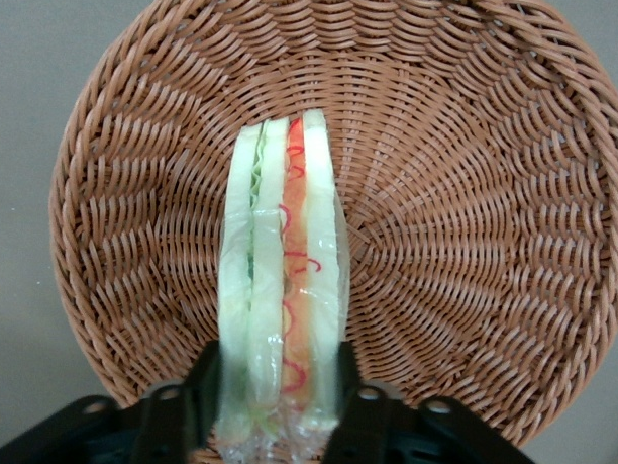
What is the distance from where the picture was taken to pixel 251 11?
0.603ft

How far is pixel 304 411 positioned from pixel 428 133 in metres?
0.160

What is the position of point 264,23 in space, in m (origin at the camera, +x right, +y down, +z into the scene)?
(-0.022, -0.102, 0.192)

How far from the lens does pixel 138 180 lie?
0.220 meters

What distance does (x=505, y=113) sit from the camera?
0.680 ft

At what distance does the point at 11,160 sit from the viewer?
24.6cm

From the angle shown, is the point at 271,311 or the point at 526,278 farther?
the point at 526,278

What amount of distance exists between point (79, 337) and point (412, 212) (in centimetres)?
19.9

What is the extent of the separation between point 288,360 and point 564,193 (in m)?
0.167

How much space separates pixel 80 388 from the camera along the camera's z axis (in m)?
0.281

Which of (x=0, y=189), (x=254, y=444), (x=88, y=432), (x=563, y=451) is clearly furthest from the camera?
(x=563, y=451)

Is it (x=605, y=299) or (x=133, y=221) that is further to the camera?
(x=133, y=221)

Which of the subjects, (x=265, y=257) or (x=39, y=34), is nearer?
(x=265, y=257)

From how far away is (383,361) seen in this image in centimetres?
25.3

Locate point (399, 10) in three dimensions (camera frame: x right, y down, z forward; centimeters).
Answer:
(4.3, -10.5, 18.6)

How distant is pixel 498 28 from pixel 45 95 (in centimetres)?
25.2

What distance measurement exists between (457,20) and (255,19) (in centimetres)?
9.5

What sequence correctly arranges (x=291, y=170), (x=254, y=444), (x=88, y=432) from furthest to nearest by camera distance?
(x=291, y=170)
(x=254, y=444)
(x=88, y=432)

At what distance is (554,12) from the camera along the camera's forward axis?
167mm

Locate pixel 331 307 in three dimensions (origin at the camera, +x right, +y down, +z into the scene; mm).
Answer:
(9, 28, 147)

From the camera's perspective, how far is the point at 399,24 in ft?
0.631

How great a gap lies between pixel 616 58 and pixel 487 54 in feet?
0.318

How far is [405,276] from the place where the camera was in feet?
0.784
